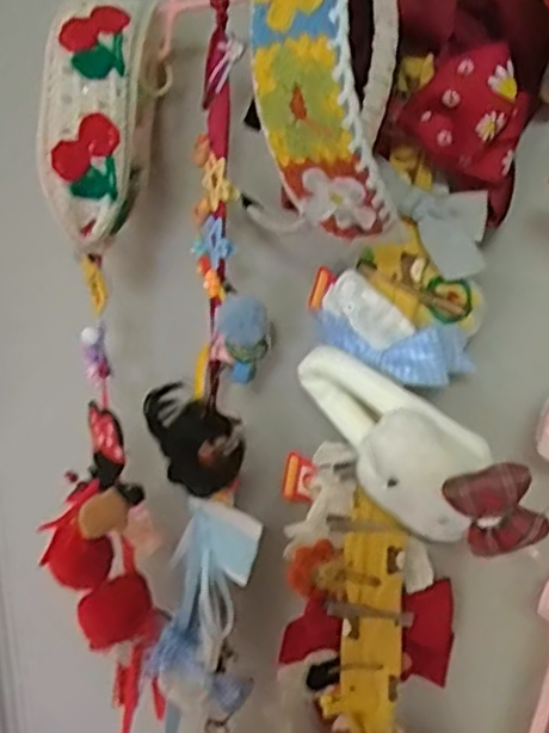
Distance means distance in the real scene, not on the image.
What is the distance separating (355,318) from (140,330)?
0.227 meters

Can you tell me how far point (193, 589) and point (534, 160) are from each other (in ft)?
1.153

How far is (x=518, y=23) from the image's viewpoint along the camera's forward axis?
1.102 ft

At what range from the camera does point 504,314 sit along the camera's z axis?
413 millimetres

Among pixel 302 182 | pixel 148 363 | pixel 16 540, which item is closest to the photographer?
pixel 302 182

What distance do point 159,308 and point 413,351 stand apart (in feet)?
0.804

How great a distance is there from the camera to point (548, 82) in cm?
34.7

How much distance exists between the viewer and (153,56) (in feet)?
1.435

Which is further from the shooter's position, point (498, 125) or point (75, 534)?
point (75, 534)

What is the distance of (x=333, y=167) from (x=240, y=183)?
0.184m

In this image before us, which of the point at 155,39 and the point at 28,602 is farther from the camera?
the point at 28,602

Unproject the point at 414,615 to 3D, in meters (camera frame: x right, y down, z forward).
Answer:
(0.084, 0.149, 0.464)

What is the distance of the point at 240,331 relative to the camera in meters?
0.430

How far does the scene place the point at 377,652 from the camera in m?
0.467

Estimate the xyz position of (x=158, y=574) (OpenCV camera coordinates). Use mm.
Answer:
(-87, 155, 573)

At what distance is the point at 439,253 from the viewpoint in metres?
0.373

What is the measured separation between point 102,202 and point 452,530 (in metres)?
0.251

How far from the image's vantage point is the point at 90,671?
936 millimetres

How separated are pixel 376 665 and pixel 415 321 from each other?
0.217 meters

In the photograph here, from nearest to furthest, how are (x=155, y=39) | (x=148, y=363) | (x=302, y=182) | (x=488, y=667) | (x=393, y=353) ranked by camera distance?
(x=302, y=182), (x=393, y=353), (x=155, y=39), (x=488, y=667), (x=148, y=363)

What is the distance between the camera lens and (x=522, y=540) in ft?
1.185

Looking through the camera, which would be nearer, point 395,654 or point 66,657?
point 395,654

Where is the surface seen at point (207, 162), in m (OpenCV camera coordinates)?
(-0.039, -0.117, 0.442)
